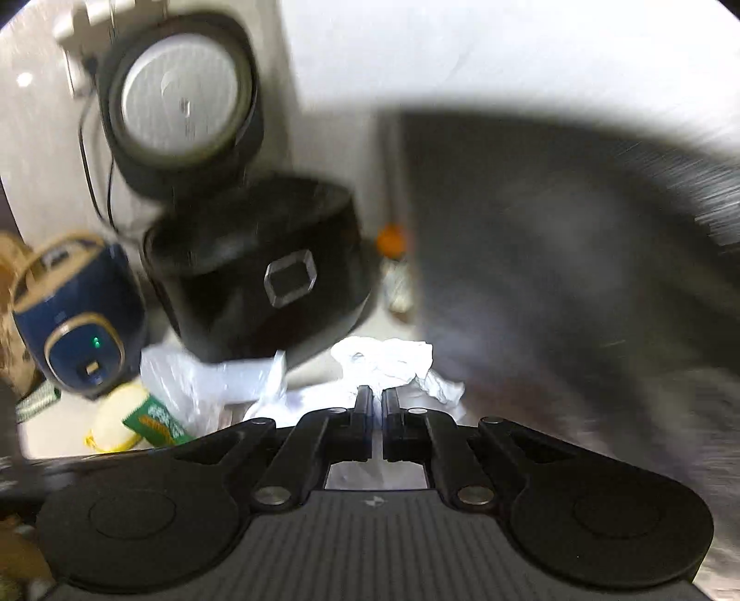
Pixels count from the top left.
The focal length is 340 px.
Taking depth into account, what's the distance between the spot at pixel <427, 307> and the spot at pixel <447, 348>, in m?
0.039
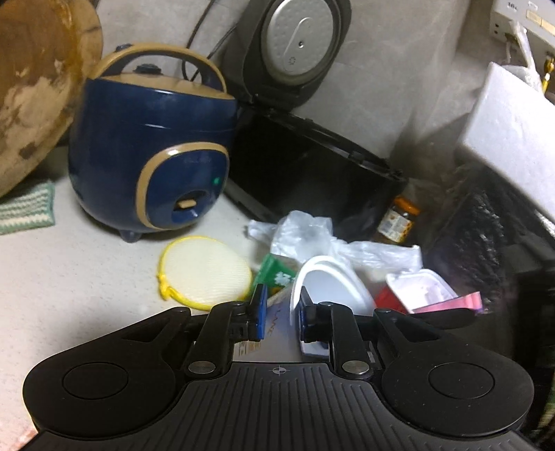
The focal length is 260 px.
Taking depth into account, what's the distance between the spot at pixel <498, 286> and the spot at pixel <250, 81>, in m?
0.587
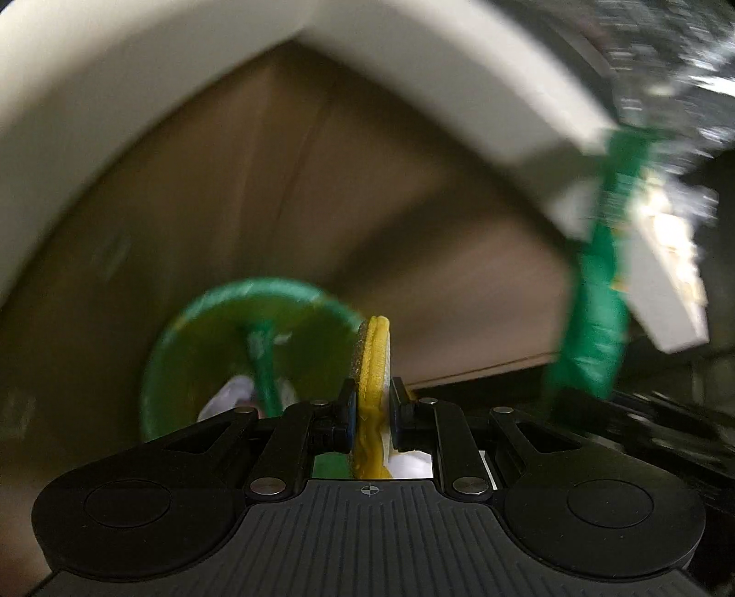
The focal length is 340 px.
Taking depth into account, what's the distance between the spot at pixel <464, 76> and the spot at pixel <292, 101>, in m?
0.128
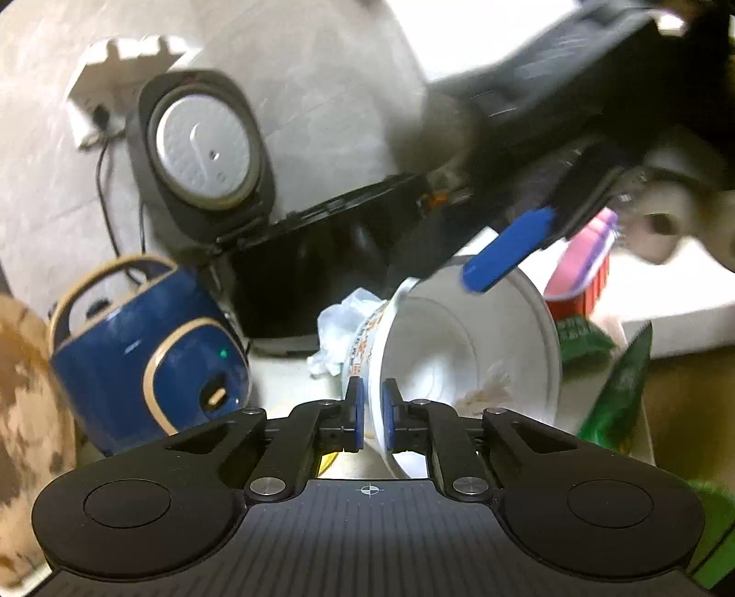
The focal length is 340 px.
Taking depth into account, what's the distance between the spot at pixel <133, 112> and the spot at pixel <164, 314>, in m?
0.353
